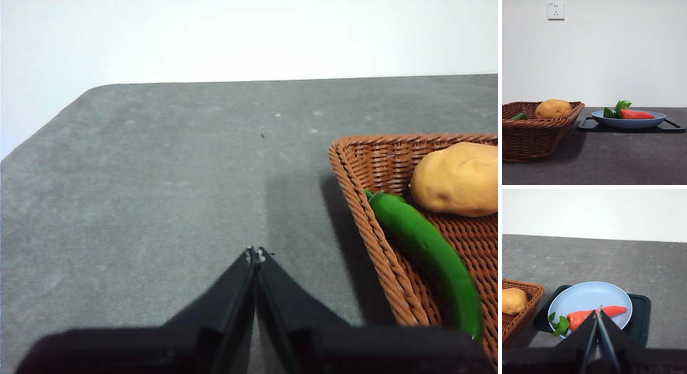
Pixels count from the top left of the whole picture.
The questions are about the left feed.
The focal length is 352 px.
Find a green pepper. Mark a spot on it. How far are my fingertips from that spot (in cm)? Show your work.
Where the fingertips would meet: at (257, 272), depth: about 12.3 cm
Green pepper: at (427, 250), depth: about 25.3 cm
Ahead = object depth - fingertip depth = 25.3 - 12.3 = 13.0 cm
Right of the fingertips: about 12.2 cm
Down from the fingertips: about 1.5 cm
Distance = sqrt(ahead^2 + right^2 + down^2) = sqrt(13.0^2 + 12.2^2 + 1.5^2) = 17.9 cm
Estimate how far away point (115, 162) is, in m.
0.455
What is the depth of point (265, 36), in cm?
71.2
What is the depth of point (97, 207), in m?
0.371
